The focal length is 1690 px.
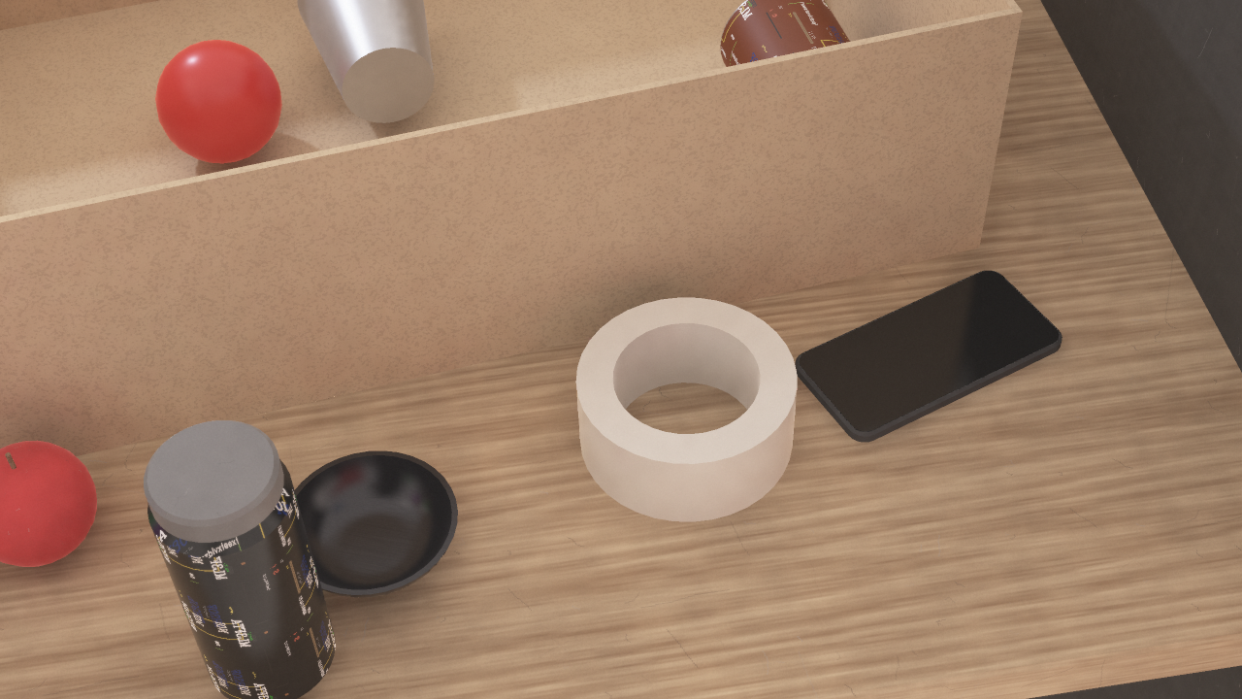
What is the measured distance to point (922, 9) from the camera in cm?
98.6

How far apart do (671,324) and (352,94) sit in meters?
0.279

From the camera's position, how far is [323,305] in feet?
2.880

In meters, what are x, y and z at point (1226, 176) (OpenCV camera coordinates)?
(0.327, -0.094, 0.911)

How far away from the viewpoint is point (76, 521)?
2.738ft

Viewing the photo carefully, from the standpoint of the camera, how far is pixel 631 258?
918 millimetres

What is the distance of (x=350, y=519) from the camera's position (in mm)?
868

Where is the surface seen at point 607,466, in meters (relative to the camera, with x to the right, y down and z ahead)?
(-0.007, 0.060, 0.861)

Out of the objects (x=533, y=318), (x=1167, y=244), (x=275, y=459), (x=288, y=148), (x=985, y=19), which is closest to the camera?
(x=275, y=459)

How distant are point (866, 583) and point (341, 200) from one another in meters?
0.322

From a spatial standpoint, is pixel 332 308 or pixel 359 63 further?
pixel 359 63

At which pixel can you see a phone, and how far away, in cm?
[927,354], 92.8 cm

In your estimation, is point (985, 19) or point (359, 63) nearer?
point (985, 19)

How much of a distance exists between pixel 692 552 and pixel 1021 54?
18.01 inches

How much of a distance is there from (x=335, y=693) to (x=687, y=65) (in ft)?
1.642

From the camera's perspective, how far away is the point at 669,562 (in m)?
0.850

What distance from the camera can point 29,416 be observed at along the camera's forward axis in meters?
0.875

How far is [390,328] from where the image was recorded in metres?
0.904
